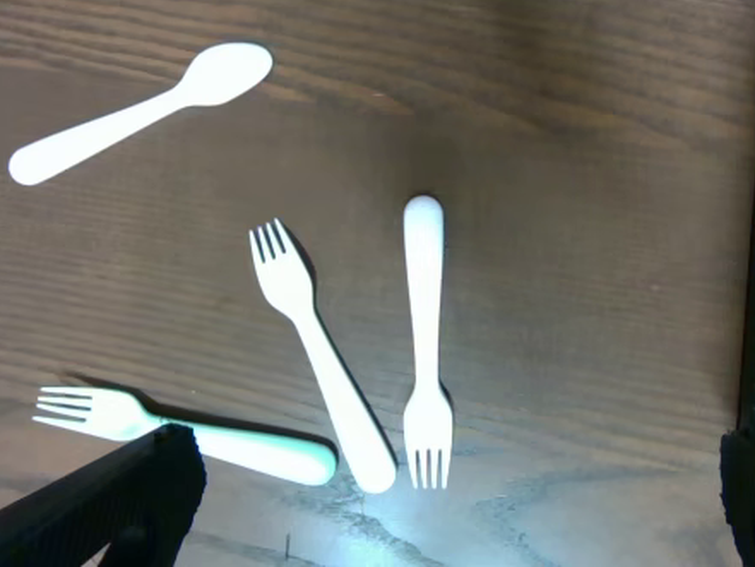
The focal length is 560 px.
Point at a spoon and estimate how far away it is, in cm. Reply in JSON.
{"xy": [230, 67], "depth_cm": 32.2}
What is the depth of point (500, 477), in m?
0.303
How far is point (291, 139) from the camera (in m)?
0.320
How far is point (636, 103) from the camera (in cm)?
32.5
